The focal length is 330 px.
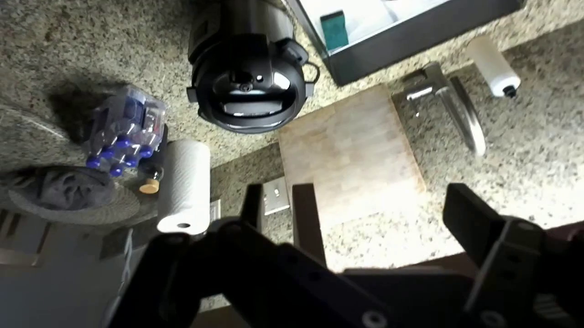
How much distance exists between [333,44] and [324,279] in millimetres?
961

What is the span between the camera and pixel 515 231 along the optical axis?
11.6 cm

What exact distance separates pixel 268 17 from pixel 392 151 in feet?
1.661

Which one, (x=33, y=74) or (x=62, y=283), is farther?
(x=62, y=283)

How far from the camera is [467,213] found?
140 millimetres

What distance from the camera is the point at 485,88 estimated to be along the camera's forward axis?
96.6cm

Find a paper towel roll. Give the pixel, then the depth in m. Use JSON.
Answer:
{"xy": [185, 182], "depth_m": 1.017}

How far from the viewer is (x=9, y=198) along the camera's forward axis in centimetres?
108.1

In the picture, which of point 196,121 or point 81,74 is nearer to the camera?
point 81,74

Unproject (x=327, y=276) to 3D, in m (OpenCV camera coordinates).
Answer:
(0.009, 0.029, 0.086)

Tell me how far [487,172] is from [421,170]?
0.163 metres

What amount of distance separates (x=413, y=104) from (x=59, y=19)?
0.934m

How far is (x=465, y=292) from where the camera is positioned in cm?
8.8

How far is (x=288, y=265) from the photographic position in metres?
0.090

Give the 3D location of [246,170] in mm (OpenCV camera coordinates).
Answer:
(-174, 20, 1208)

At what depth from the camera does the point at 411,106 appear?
1.043 metres

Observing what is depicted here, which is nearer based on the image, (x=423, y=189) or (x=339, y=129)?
(x=423, y=189)

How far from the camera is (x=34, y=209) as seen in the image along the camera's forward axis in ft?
3.701
